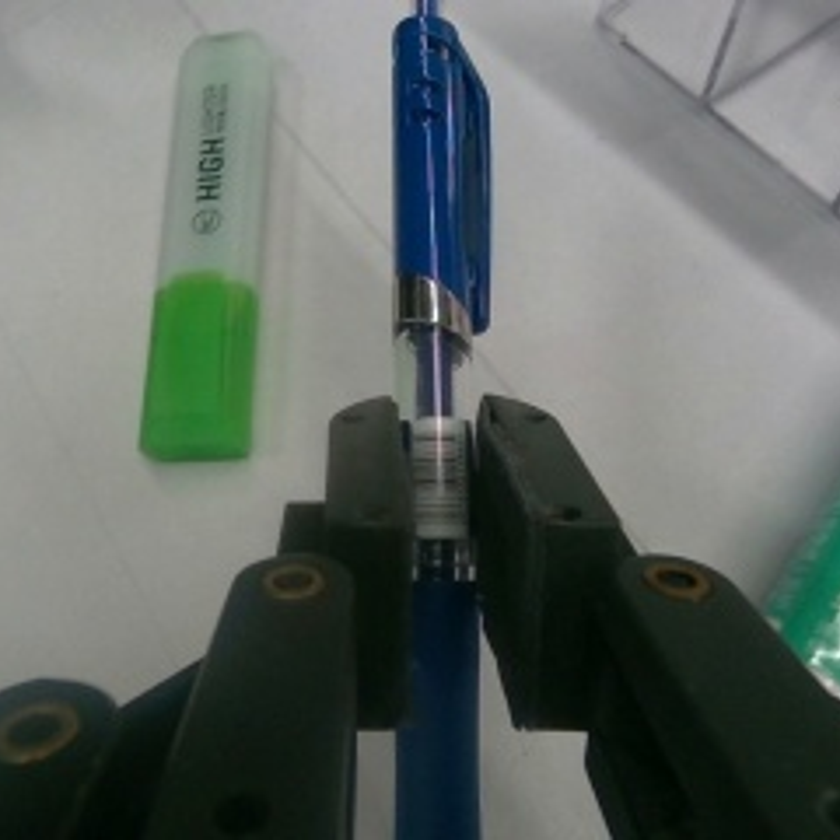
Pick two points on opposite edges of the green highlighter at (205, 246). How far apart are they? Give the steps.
Real size ≈ 2.3 cm
Endpoints: (163, 244), (257, 249)
Size in the image = √((257 - 163)² + (249 - 244)²) = 94 px
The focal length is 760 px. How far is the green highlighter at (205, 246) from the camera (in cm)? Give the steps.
Depth = focal length × real size / size in the image = 760 × 2.3 / 94 = 18.6 cm
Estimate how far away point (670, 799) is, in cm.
5.7
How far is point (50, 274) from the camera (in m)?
0.199
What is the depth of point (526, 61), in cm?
20.4
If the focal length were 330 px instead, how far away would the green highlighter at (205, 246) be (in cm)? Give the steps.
Depth = focal length × real size / size in the image = 330 × 2.3 / 94 = 8.1 cm
